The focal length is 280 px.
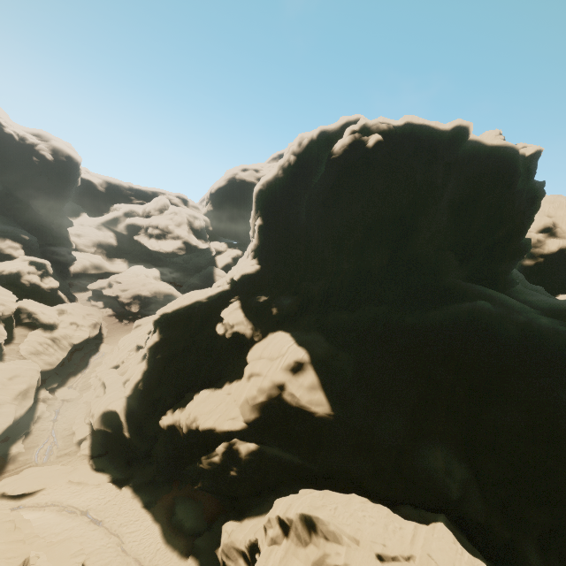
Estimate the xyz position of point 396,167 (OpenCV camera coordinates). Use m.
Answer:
(11.60, -11.78, 28.89)

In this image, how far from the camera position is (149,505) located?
27703 mm

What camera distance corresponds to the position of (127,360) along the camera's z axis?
137 ft

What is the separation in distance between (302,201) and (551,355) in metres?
27.8

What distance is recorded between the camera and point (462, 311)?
2844 cm

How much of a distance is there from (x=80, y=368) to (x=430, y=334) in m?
49.5

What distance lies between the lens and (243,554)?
19.6 m

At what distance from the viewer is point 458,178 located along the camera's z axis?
108 ft

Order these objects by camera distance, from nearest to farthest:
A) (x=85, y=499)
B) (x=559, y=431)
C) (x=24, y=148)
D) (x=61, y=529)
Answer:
(x=559, y=431) < (x=61, y=529) < (x=85, y=499) < (x=24, y=148)

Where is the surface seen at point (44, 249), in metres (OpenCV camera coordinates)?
(-52.01, -7.24, 61.75)

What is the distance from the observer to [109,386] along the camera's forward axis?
35844 mm

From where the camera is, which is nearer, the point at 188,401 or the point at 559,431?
the point at 559,431

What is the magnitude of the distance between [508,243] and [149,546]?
156 ft

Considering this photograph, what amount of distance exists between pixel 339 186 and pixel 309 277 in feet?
39.8

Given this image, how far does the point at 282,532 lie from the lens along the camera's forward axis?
52.8 ft

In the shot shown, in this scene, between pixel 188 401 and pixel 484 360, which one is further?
pixel 188 401

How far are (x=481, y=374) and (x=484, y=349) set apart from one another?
2.44m

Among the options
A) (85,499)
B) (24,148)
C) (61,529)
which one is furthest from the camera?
(24,148)

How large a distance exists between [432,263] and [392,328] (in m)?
8.34

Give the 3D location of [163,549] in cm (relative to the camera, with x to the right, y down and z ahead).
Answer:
(-1013, 2254, 2392)

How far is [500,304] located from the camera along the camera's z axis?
96.6 ft

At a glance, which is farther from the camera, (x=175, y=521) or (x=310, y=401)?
(x=175, y=521)

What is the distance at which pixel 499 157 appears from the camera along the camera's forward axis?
31984mm
